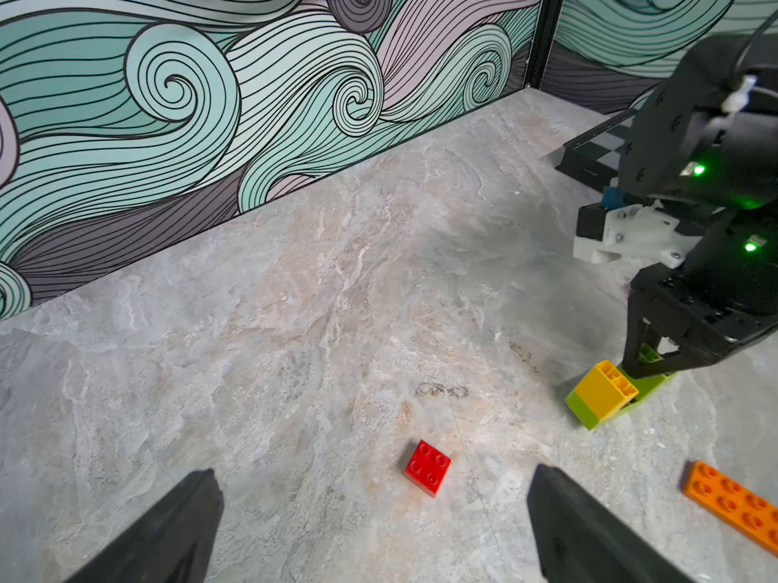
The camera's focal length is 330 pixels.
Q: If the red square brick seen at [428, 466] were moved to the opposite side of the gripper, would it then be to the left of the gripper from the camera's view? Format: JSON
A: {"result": "yes"}
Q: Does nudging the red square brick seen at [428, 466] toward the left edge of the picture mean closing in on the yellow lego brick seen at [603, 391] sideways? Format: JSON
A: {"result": "no"}
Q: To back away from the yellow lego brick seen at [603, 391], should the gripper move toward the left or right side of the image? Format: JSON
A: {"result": "left"}
